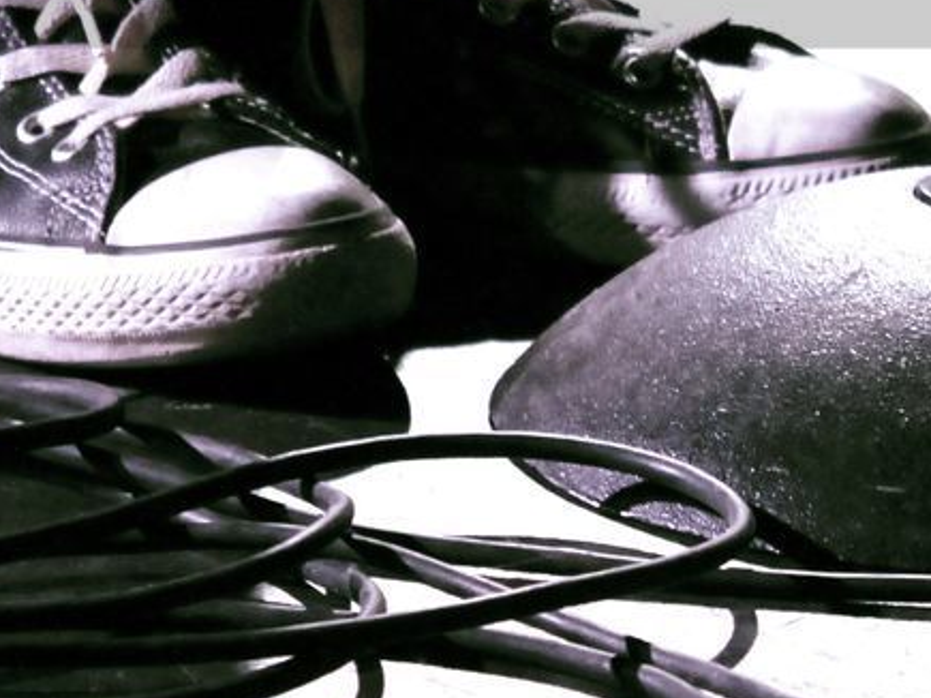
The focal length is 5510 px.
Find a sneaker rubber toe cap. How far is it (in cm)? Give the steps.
Position in the image: (245, 200)
Edge pixels: (108, 223), (369, 187)
Span in the image = sqrt((369 - 108)^2 + (223 - 187)^2) = 263 px
True span: about 7.9 cm
Distance from the camera = focal length * true span / span in the image = 5510 * 7.9 / 263 = 165.5 cm
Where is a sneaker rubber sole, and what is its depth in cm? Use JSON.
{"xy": [84, 279], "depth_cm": 166.3}
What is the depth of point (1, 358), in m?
1.688
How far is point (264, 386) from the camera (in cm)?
166.1
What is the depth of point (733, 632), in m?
1.496
